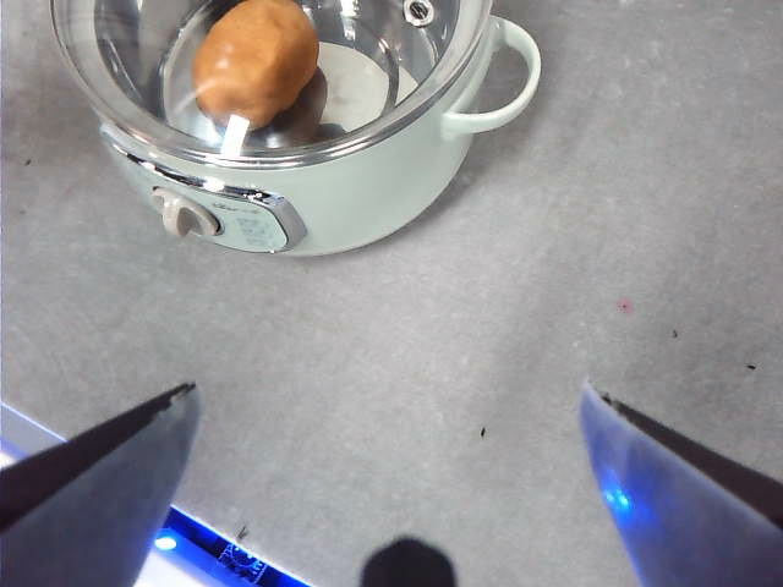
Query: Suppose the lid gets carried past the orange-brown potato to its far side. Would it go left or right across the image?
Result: Left
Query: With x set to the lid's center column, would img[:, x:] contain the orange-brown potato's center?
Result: No
